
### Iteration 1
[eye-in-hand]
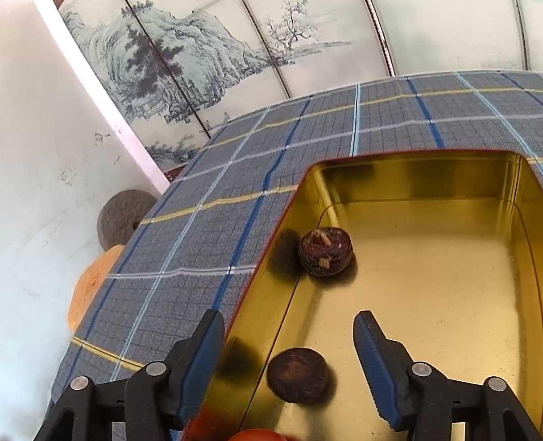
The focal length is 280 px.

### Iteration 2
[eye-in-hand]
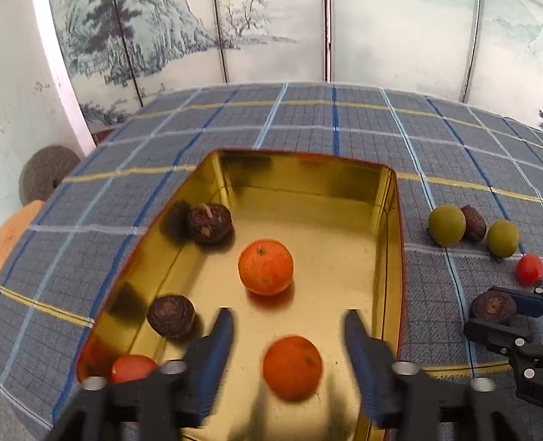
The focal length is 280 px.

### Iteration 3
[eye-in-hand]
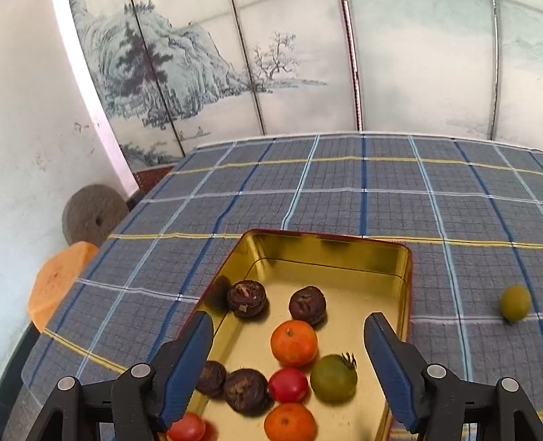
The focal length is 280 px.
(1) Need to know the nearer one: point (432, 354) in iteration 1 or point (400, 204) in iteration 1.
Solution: I'd say point (432, 354) in iteration 1.
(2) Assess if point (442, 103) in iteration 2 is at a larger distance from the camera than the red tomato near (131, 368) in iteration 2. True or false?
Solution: True.
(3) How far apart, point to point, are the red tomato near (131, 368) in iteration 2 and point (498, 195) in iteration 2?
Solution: About 16.2 in, straight-line.
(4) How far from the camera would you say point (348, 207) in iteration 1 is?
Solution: That's 9.3 in.
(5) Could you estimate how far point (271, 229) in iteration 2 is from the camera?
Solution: It's 9.8 in away.
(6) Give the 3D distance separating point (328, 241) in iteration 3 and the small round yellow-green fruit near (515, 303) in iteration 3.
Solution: About 8.0 in.
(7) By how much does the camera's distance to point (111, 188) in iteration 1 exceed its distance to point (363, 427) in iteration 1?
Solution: Close to 52.9 in.
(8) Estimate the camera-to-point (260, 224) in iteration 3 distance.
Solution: 15.0 in from the camera.
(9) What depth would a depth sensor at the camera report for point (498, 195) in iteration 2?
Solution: I'd say 10.2 in.
